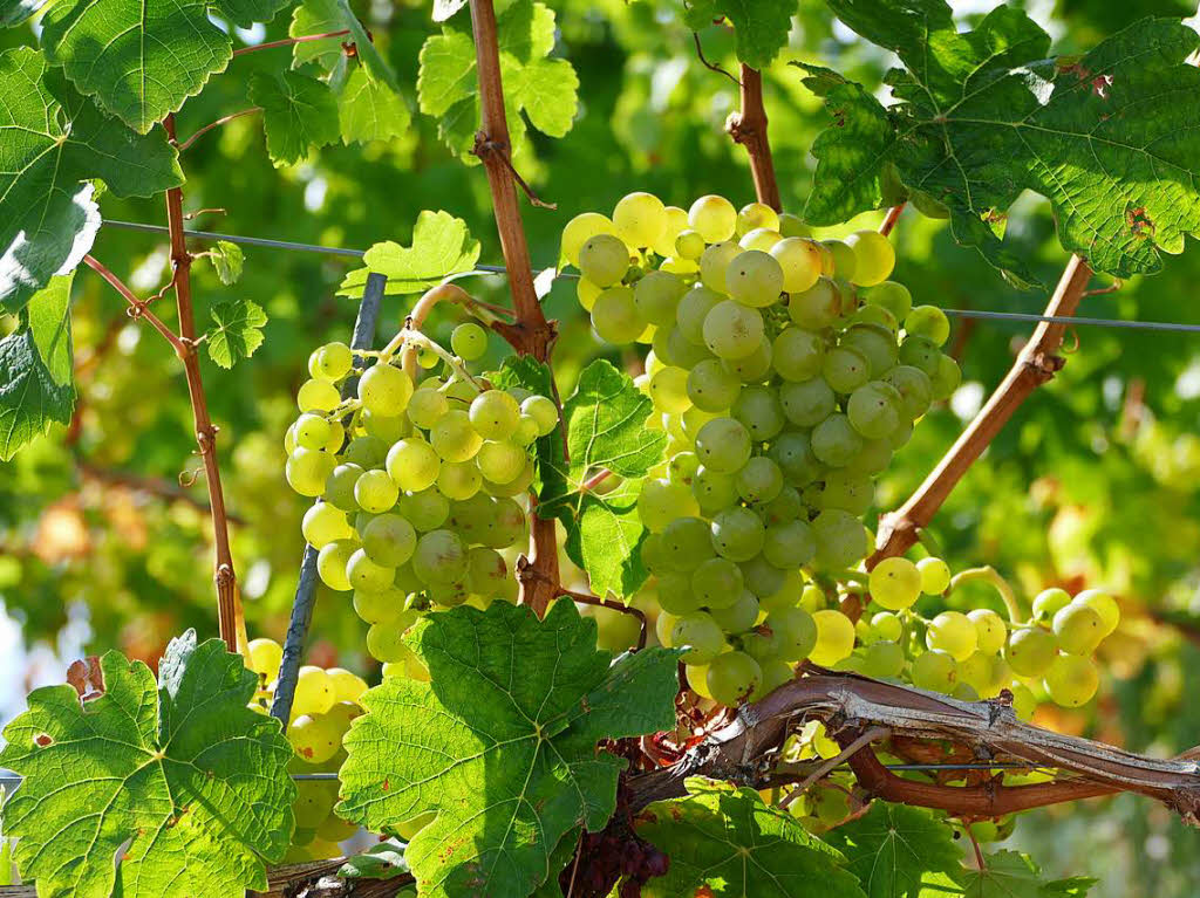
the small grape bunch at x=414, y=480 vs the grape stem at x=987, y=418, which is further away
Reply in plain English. That's the grape stem.
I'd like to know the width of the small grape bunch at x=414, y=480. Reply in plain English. The small grape bunch at x=414, y=480: about 6.7 cm.
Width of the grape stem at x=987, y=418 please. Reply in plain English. Around 0.9 cm across.
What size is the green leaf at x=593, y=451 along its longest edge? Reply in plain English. Somewhere around 6.7 cm.
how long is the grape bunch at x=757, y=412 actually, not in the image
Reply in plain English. Somewhere around 13.8 cm.
